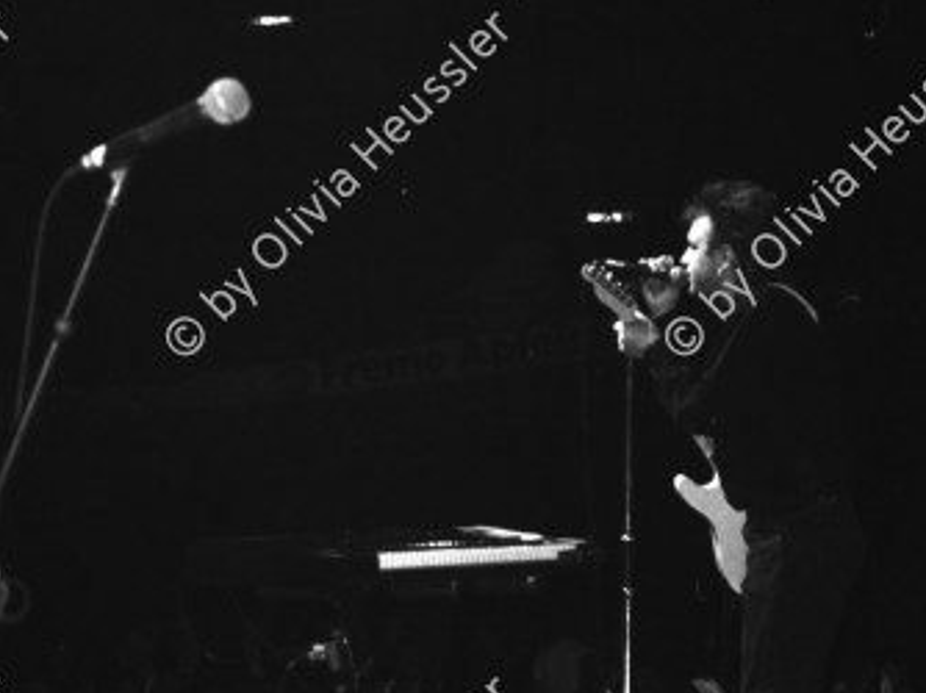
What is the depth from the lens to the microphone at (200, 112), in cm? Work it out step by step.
Edges: (86, 172), (245, 83)
True size across the view ≈ 24.9 cm
Size in pixels = sqrt((245 - 86)^2 + (172 - 83)^2) = 182 px
Focal length ≈ 1830 px
Depth = focal length * true size / size in pixels = 1830 * 24.9 / 182 = 250.4 cm
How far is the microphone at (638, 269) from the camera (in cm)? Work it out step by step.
Edges: (582, 267), (682, 269)
True size across the view ≈ 24.3 cm
Size in pixels = sqrt((682 - 582)^2 + (269 - 267)^2) = 100 px
Depth = focal length * true size / size in pixels = 1830 * 24.3 / 100 = 444.7 cm
